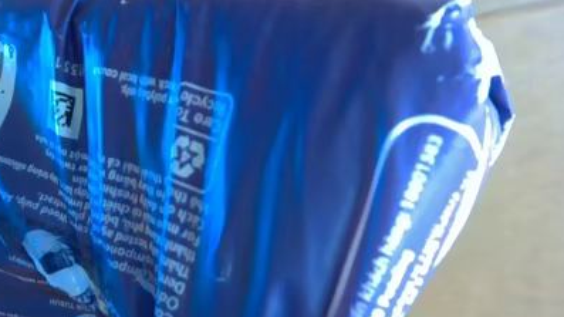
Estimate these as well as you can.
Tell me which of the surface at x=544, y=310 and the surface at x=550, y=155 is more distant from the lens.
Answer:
The surface at x=544, y=310
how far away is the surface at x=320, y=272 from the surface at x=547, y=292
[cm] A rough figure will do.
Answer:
About 28 cm
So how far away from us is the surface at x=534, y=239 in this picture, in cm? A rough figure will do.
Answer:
About 27 cm
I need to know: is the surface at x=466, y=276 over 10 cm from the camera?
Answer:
Yes
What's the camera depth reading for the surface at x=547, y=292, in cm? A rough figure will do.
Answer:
About 29 cm
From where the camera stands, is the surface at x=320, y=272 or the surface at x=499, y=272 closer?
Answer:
The surface at x=320, y=272
